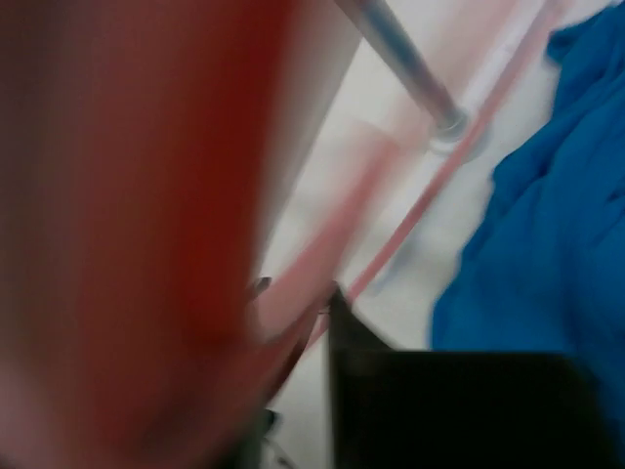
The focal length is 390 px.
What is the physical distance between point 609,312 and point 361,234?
0.249 metres

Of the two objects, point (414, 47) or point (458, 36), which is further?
point (458, 36)

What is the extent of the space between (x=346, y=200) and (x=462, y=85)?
0.179 meters

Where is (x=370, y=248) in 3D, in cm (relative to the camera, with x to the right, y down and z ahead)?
(6.2, 1.2, 42.6)

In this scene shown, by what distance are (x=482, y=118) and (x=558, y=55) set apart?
0.082 m

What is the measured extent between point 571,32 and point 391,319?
31.2cm

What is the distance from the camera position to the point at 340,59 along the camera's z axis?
525 mm

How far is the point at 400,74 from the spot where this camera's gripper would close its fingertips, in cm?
20.9

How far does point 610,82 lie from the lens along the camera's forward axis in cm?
28.9

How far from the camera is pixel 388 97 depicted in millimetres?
470

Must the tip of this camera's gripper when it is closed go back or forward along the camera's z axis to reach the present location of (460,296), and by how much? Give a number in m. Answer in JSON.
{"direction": "forward", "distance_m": 0.156}

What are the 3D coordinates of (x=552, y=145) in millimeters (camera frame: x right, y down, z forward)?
(181, -70, 290)

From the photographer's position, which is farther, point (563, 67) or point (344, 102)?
point (344, 102)

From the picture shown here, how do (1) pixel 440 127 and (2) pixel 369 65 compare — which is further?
(2) pixel 369 65

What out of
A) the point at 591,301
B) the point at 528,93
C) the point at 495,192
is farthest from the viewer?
the point at 528,93

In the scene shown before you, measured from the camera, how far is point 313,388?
43.4cm

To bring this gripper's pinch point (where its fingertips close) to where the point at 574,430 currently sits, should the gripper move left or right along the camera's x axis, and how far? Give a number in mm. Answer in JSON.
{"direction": "right", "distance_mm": 25}

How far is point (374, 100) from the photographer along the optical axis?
48.3 centimetres

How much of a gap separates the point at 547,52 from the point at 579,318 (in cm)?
25.5

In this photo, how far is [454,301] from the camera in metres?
0.316

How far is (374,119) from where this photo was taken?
0.476 m

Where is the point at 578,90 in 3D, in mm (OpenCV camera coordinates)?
(216, -120, 311)

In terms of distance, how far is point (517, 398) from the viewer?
0.031 m

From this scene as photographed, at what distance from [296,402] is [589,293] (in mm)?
319

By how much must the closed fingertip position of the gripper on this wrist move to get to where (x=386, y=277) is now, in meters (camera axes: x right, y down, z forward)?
(0.081, 0.023, 0.259)

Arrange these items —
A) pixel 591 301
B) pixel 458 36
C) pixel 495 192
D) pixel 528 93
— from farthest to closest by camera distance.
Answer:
pixel 458 36
pixel 528 93
pixel 495 192
pixel 591 301

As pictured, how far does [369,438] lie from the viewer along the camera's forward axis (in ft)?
0.187
